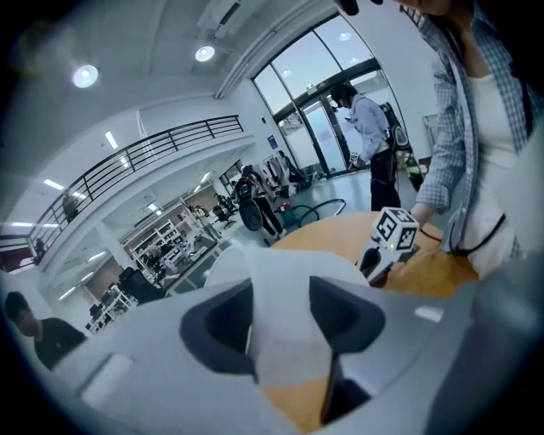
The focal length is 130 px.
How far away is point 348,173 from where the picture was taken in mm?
3318

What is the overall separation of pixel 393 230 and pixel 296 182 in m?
4.04

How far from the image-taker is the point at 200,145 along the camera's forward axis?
112.91 inches

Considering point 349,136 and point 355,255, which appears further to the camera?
point 349,136

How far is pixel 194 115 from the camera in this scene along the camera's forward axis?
9.435ft

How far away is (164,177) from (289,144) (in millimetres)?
3714

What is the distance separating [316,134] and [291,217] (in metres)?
2.64

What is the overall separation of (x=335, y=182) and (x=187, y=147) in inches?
158.45

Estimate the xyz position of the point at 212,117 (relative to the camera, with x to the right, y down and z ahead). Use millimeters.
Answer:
(-2047, -3190, 3241)

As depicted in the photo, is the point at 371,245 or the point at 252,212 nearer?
the point at 371,245

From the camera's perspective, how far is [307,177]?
13.276 ft

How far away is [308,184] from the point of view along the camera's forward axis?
3.96 metres

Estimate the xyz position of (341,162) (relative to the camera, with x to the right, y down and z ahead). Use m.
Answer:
(1.872, -1.559, 3.279)

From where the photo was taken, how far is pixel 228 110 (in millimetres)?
3588

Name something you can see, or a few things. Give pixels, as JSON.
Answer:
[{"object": "white shade wall", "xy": [286, 288]}]

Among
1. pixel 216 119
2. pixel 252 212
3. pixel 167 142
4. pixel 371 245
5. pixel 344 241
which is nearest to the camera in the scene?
pixel 371 245

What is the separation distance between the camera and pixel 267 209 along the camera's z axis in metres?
1.95

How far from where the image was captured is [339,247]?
53.5 centimetres
